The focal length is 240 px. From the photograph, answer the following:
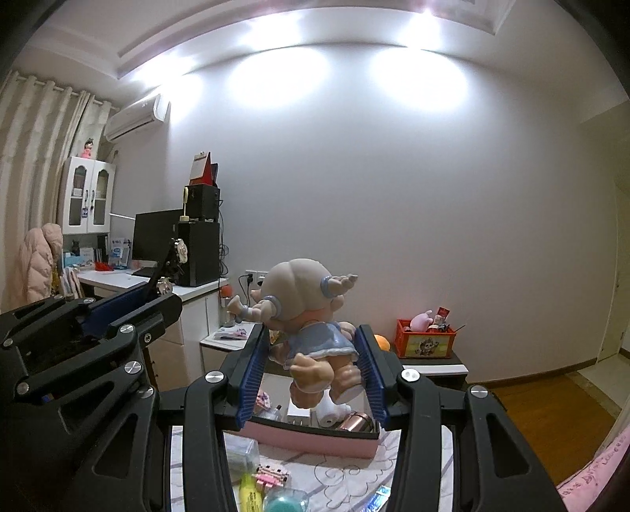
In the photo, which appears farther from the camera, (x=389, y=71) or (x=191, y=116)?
(x=191, y=116)

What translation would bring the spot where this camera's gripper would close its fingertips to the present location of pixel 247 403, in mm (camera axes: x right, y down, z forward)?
(-23, 10, -55)

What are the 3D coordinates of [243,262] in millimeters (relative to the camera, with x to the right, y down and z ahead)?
(-424, -45, 1502)

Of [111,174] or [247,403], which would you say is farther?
[111,174]

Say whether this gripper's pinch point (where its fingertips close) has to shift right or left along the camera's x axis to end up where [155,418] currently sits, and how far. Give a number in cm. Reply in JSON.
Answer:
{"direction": "left", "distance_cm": 5.0}

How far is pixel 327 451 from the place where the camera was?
28.2cm

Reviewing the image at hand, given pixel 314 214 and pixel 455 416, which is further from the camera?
pixel 314 214

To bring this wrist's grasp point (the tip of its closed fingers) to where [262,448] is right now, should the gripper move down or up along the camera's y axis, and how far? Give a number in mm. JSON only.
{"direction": "down", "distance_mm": 234}

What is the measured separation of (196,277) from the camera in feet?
4.073

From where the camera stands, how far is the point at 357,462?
267mm

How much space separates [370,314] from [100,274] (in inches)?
78.28

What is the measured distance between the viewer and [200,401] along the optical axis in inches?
2.44

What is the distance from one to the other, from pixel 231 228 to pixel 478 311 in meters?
1.699

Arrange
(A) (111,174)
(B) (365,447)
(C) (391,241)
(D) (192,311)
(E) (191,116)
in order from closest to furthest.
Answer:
(B) (365,447) → (D) (192,311) → (C) (391,241) → (E) (191,116) → (A) (111,174)

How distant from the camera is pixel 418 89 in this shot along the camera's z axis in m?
1.169

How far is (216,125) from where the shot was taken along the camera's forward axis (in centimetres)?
143.1

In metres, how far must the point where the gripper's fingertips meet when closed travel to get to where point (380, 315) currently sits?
1.351

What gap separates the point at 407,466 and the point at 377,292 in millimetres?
1393

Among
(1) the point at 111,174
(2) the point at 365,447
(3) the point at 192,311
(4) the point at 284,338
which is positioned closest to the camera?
(4) the point at 284,338

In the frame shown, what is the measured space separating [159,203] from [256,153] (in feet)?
2.891

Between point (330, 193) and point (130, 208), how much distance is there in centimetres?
172.8

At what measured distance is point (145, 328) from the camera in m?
0.098

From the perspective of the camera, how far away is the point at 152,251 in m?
1.433

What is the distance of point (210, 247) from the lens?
1345 mm

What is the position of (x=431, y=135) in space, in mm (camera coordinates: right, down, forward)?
(759, -837, 1207)

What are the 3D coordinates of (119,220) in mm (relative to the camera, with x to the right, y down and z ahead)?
(-1767, -457, 1707)

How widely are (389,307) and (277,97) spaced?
1553 millimetres
